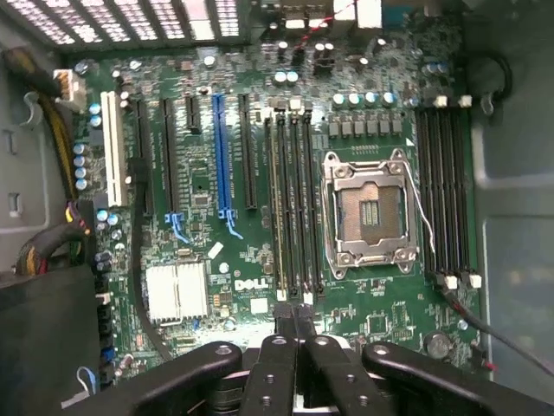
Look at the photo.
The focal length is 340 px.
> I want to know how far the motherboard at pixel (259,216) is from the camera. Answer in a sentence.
In camera coordinates, the motherboard at pixel (259,216) has a depth of 10.9 inches.
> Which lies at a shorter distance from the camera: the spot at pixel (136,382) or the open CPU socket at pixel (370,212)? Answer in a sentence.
Comparing how far the spot at pixel (136,382) and the open CPU socket at pixel (370,212) are from the camera, the nearer is the spot at pixel (136,382).
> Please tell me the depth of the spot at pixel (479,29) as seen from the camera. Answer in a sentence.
Measured from the camera, the spot at pixel (479,29) is 10.5 inches away.
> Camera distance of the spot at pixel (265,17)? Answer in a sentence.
Looking through the camera, the spot at pixel (265,17) is about 10.3 inches away.
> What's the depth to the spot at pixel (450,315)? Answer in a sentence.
The distance between the camera and the spot at pixel (450,315) comes out to 11.2 inches.
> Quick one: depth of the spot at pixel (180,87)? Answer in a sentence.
The spot at pixel (180,87) is at a depth of 10.7 inches.
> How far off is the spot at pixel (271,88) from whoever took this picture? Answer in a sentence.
In this image, the depth of the spot at pixel (271,88) is roughly 10.9 inches.
